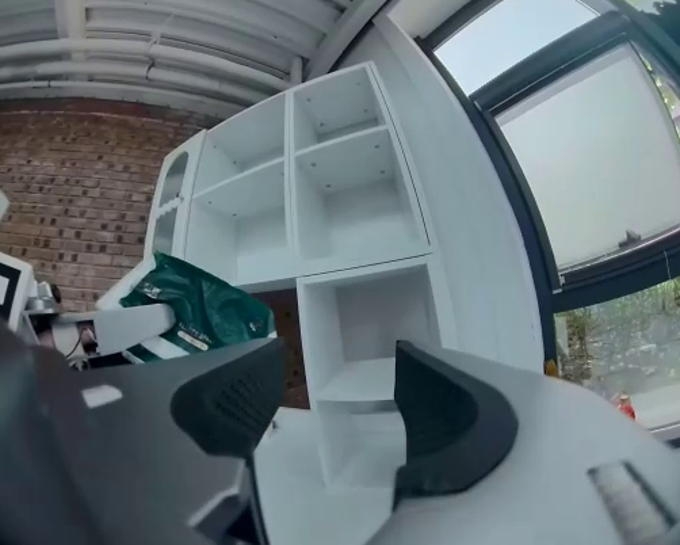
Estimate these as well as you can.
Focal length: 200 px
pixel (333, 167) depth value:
54 centimetres
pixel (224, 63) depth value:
69 centimetres
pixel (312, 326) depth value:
43 centimetres
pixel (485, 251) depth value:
45 centimetres
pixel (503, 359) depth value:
42 centimetres
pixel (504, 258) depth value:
41 centimetres
